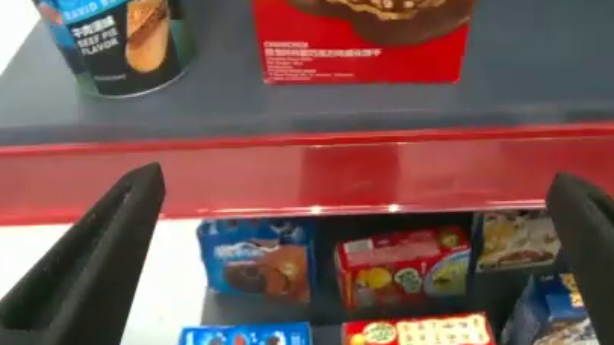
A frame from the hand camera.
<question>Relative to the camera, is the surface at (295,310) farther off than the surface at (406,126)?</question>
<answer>yes</answer>
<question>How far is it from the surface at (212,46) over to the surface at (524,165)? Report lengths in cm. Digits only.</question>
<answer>17.5</answer>
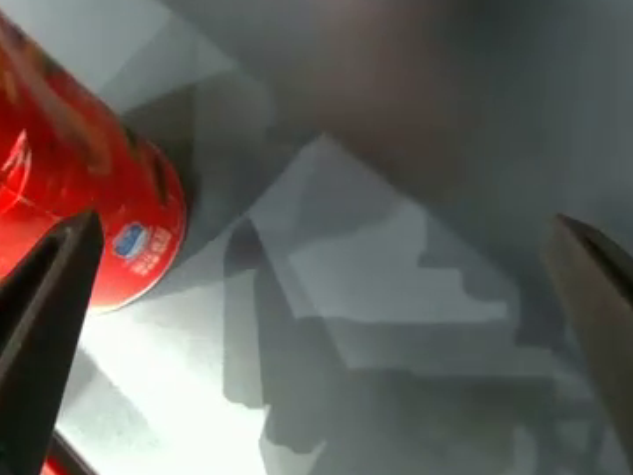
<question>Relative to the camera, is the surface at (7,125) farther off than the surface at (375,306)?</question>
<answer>no</answer>
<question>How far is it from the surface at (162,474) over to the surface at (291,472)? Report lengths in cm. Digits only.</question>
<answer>4.5</answer>
